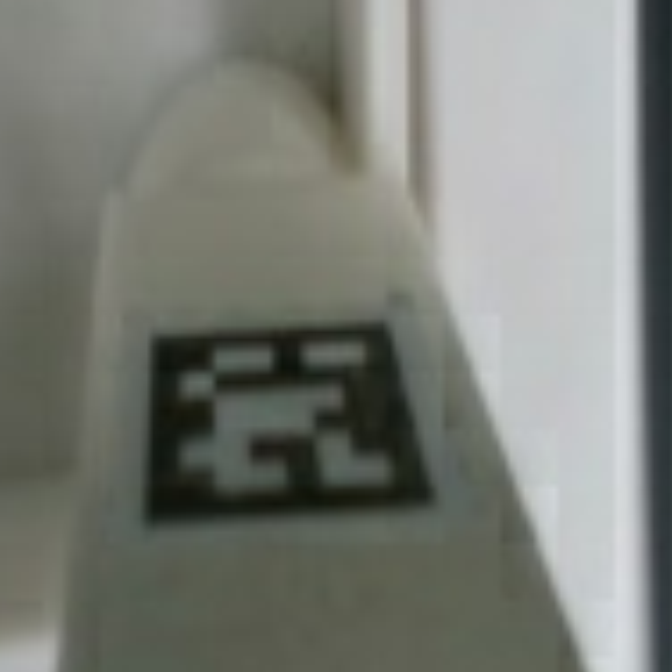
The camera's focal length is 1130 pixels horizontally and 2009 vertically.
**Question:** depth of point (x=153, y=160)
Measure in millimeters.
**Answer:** 139 mm

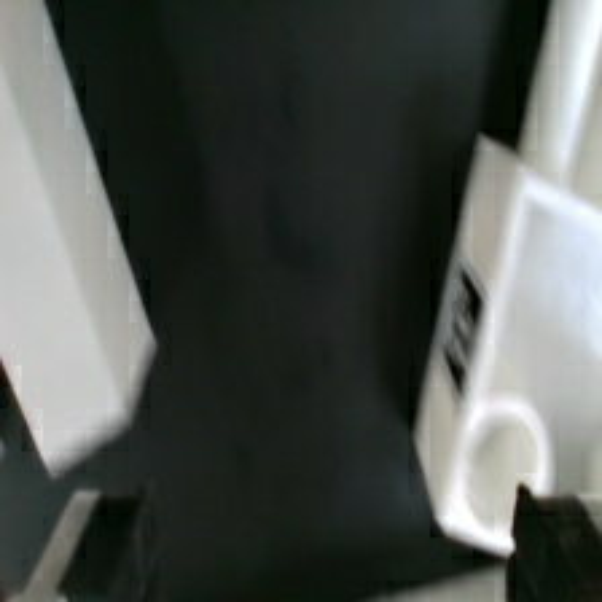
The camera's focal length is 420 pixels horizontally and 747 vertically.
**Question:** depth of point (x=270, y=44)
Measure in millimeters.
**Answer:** 143 mm

